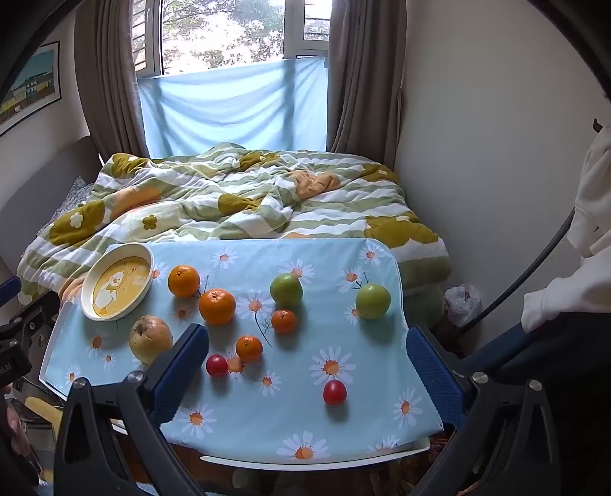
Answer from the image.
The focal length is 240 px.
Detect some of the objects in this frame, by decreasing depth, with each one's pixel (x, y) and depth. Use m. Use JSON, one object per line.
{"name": "light blue cloth", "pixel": [281, 105], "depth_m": 1.283}
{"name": "striped green duvet", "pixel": [227, 191], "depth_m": 0.974}
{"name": "white plastic bag", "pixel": [463, 303], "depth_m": 0.672}
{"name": "yellow and white bowl", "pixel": [120, 279], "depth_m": 0.381}
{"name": "orange tangerine", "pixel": [184, 281], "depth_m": 0.347}
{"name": "green apple", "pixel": [286, 289], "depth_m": 0.341}
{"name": "green apple", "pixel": [372, 301], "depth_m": 0.332}
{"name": "orange tangerine", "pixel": [283, 321], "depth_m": 0.323}
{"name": "orange tangerine", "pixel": [217, 306], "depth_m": 0.318}
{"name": "orange tangerine", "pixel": [248, 348], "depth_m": 0.290}
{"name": "red cherry tomato", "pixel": [217, 365], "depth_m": 0.273}
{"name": "light blue cloth", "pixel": [343, 386], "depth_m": 0.267}
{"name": "red cherry tomato", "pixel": [335, 393], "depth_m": 0.256}

